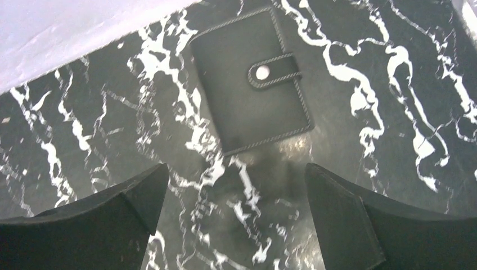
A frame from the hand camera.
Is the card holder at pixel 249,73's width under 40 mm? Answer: Nope
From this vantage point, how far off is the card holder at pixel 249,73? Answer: 213 mm from the camera.
